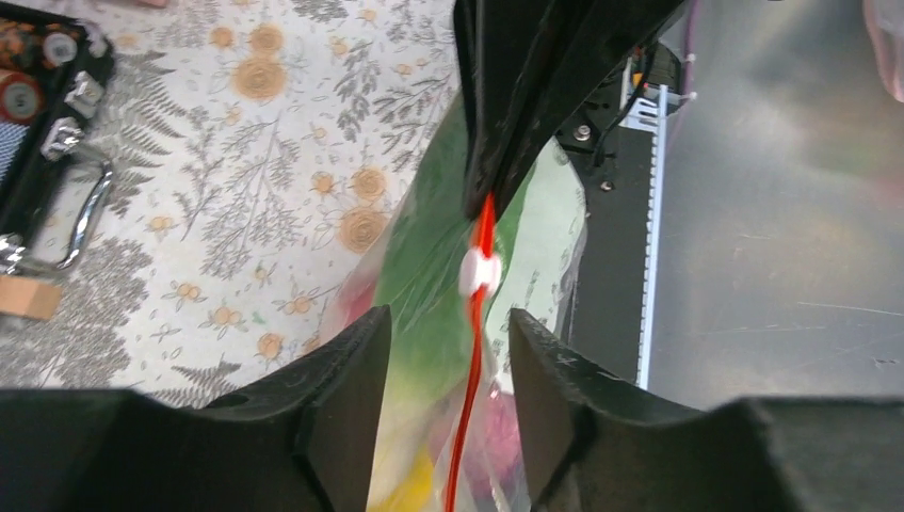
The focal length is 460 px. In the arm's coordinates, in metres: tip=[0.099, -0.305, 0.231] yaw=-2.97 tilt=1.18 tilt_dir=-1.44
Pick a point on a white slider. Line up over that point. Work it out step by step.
White slider: pixel (481, 269)
Spot straight below the gripper: (443, 326)
Error right in the image ~ 0.009 m
Error up in the image ~ 0.014 m
Image right, in the arm's axes = (cos(yaw), sin(yaw)) = (cos(-2.97), sin(-2.97)) = (-0.985, -0.171)
Image up, in the arm's axes = (-sin(yaw), cos(yaw)) = (0.171, -0.985)
Move = error right * image right + error up * image up = 0.009 * (-0.985, -0.171) + 0.014 * (0.171, -0.985) = (-0.006, -0.015) m
Goal = tip + move = (0.099, -0.305) + (-0.006, -0.015) = (0.093, -0.320) m
Length of the move = sqrt((-0.006)**2 + (-0.015)**2) = 0.016 m
Already lined up (within 0.02 m)? 0.016 < 0.02, so yes
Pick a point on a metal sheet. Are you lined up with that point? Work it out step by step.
Metal sheet: pixel (779, 301)
Spot straight below the gripper: (443, 326)
Error right in the image ~ 0.315 m
Error up in the image ~ 0.059 m
Image right, in the arm's axes = (cos(yaw), sin(yaw)) = (cos(-2.97), sin(-2.97)) = (-0.985, -0.171)
Image up, in the arm's axes = (-sin(yaw), cos(yaw)) = (0.171, -0.985)
Move = error right * image right + error up * image up = 0.315 * (-0.985, -0.171) + 0.059 * (0.171, -0.985) = (-0.300, -0.112) m
Goal = tip + move = (0.099, -0.305) + (-0.300, -0.112) = (-0.201, -0.417) m
Length of the move = sqrt((-0.300)**2 + (-0.112)**2) = 0.320 m
Lined up (within 0.02 m)? 0.320 >= 0.02, so no
